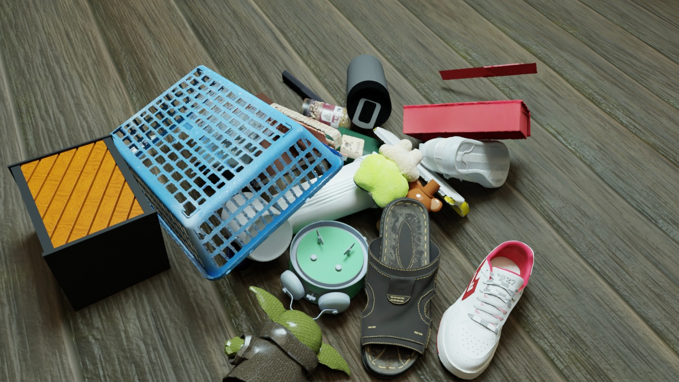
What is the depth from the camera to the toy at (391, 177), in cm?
78.6
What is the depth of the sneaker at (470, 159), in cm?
89.4
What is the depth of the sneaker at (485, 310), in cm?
72.4
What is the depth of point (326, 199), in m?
0.781
